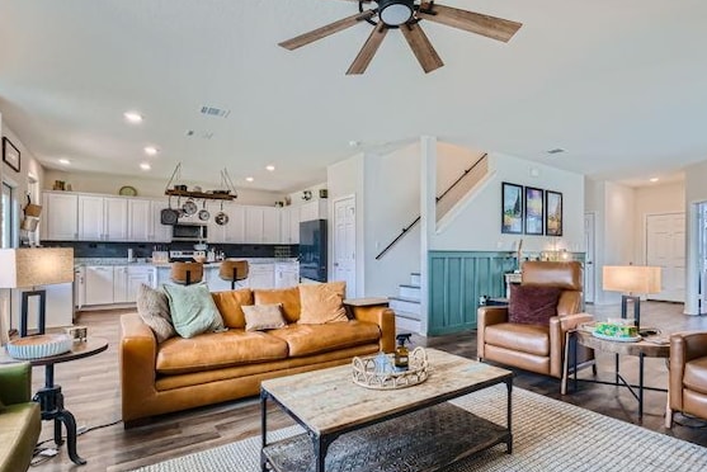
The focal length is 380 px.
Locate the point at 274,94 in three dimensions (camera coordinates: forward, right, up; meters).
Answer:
(3.96, -0.81, 1.45)

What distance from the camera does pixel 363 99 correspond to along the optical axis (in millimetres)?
4059

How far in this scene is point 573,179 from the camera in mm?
7689

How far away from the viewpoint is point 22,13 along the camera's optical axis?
8.56 feet

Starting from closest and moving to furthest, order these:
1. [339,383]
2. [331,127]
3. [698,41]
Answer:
[339,383]
[698,41]
[331,127]

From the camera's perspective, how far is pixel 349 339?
11.0 ft

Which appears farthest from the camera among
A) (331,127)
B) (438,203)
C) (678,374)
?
(438,203)

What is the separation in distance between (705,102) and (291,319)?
5034mm

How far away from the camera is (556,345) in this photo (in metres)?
3.12

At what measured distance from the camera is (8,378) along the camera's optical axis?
5.76 feet

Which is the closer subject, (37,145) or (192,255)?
(37,145)

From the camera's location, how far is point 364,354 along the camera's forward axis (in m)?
3.49

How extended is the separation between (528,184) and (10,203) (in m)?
8.02

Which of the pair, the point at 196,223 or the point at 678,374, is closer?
the point at 678,374

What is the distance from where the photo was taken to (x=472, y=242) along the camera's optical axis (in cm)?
596

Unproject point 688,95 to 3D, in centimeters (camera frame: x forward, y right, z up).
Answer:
(402, 351, 147)

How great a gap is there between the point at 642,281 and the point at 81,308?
8.52m

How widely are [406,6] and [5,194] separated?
18.9 feet

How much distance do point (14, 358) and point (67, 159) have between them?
19.8 feet

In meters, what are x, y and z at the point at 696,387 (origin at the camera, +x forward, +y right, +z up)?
(2.30, 2.11, -0.93)

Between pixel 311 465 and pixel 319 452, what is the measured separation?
0.45 meters

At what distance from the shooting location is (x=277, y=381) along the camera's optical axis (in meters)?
2.03

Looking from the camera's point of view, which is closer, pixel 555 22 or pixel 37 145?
pixel 555 22
